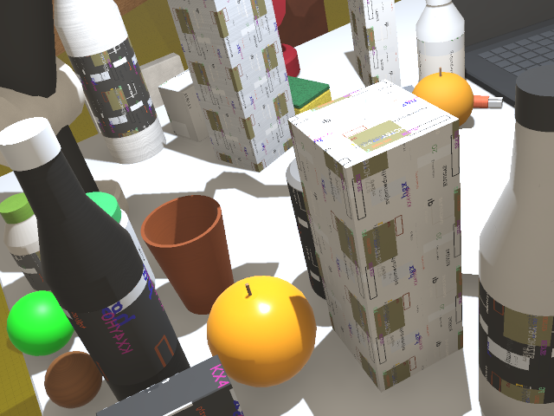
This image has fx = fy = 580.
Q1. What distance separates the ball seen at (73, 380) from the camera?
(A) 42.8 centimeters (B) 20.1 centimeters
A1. (A) 42.8 centimeters

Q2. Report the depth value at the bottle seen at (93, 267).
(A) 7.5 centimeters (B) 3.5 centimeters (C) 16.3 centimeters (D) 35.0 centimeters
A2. (D) 35.0 centimeters

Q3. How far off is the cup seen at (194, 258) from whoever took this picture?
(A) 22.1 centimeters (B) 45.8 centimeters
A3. (B) 45.8 centimeters

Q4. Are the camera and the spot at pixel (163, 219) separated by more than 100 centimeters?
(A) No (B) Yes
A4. (A) No

